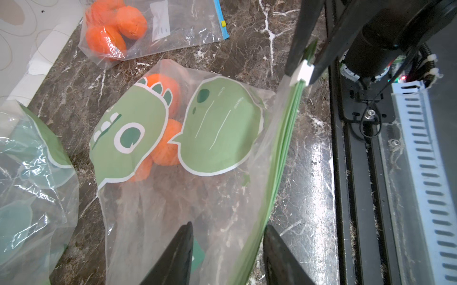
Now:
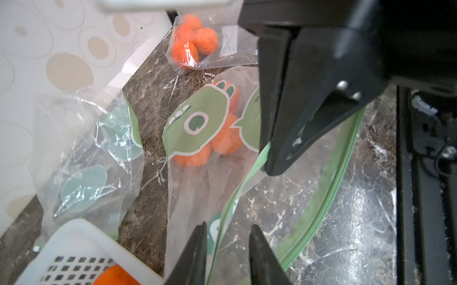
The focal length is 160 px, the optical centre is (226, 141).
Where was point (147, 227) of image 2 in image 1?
[95, 259]
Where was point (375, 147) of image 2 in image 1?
[314, 120]
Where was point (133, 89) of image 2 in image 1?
[50, 94]
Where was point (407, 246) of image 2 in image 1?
[344, 207]
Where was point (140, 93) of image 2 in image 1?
[60, 98]
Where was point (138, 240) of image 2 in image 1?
[87, 276]
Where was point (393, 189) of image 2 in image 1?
[330, 158]
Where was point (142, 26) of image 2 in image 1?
[43, 9]
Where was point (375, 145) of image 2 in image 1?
[313, 118]
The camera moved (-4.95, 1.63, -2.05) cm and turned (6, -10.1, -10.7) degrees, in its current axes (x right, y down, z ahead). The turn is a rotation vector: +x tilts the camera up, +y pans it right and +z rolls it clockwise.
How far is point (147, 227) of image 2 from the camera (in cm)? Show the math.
Same point in image 1: (95, 259)
Lens distortion: small, but non-square pixels can throw off triangulation
Depth ≈ 29.2 cm
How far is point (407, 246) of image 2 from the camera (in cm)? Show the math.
Same point in image 1: (344, 207)
Lens distortion: small, but non-square pixels can throw off triangulation
Depth ≈ 19.9 cm
